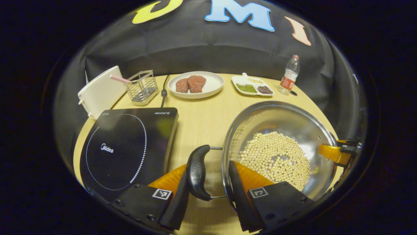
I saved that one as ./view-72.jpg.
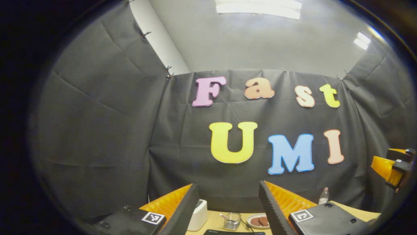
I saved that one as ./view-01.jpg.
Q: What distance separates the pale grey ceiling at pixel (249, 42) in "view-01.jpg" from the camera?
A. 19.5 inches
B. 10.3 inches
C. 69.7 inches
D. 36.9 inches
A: C
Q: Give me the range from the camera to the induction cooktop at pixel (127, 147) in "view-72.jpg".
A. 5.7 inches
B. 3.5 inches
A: A
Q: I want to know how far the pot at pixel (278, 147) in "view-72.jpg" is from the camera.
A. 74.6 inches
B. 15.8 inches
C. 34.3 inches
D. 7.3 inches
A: D
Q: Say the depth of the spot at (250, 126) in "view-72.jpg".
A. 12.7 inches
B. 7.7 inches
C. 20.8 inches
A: B
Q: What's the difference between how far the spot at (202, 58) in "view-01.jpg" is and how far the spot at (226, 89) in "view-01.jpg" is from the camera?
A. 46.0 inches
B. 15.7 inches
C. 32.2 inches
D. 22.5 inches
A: A
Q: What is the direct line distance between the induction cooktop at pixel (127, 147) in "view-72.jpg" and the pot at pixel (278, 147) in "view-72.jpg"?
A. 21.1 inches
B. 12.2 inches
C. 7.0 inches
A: B
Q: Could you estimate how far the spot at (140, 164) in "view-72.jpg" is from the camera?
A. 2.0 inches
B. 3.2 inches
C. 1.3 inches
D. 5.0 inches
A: D
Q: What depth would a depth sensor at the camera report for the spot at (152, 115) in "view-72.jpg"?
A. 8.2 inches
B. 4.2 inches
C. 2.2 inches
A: A
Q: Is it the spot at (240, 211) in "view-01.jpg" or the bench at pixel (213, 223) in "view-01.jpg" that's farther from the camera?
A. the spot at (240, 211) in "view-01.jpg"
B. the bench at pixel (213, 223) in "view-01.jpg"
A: A
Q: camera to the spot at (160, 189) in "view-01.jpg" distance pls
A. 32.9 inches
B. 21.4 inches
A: A
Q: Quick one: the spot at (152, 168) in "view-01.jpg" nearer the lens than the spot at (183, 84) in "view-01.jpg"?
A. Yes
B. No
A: A
